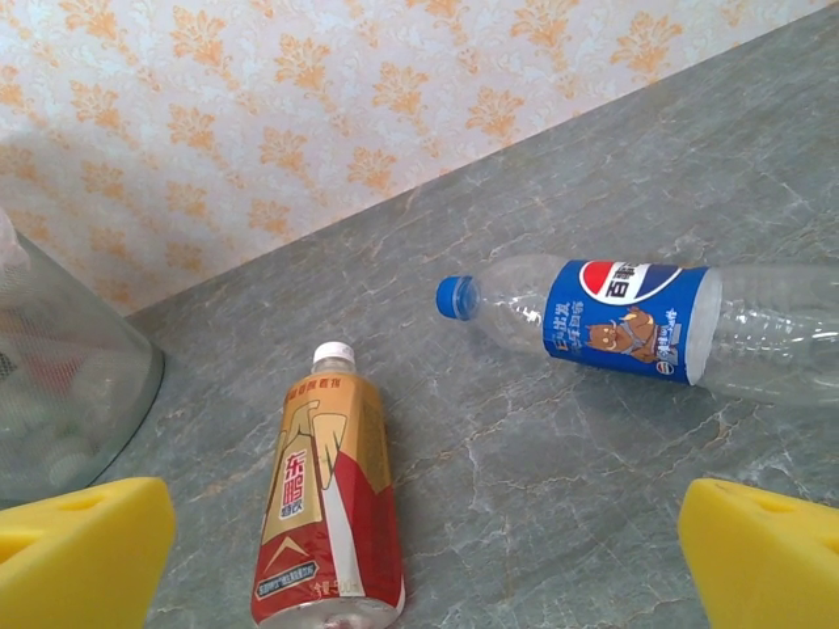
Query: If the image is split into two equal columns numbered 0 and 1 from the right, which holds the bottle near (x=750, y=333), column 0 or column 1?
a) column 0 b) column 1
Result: a
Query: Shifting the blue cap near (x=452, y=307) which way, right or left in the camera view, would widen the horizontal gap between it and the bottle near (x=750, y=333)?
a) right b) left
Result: b
